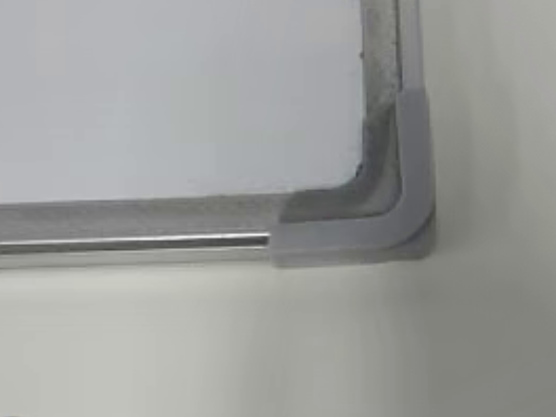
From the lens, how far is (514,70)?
1.011ft

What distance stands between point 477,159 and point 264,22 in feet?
0.246

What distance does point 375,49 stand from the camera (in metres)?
0.305

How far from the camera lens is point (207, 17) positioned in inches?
12.39

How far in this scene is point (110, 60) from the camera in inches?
12.38

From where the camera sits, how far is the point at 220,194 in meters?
0.295

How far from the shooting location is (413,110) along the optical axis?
0.959ft

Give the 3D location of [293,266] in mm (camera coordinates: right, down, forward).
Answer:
(5, 17, 296)

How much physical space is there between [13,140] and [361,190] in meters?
0.105

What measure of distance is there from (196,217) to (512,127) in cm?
9.6

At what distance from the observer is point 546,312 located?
0.286 m

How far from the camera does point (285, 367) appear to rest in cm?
28.8

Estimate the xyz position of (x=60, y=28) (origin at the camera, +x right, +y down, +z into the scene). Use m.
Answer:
(-0.066, -0.054, 0.320)

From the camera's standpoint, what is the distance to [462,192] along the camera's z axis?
0.979 ft

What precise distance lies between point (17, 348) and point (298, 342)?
8.0 cm

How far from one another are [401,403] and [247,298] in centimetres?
5.3

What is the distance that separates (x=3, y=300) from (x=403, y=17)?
0.471 feet

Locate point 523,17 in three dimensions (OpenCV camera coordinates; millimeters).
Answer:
(74, -57, 313)
